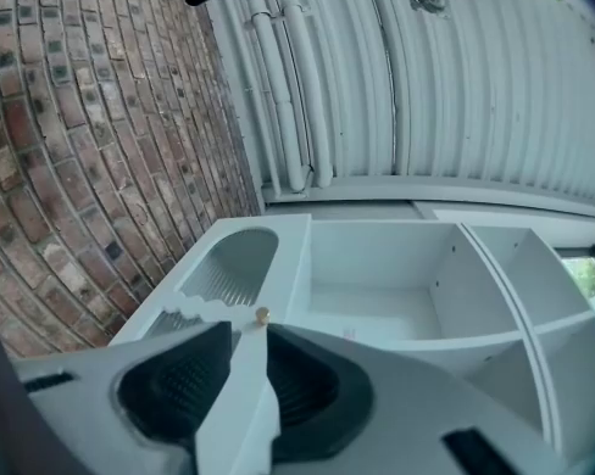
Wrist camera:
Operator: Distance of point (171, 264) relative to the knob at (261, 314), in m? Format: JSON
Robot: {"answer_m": 0.431}
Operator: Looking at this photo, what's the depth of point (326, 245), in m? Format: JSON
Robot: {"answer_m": 0.533}
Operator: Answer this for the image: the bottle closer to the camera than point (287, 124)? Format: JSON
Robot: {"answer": null}
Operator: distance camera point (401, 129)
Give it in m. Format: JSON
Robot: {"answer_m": 1.129}
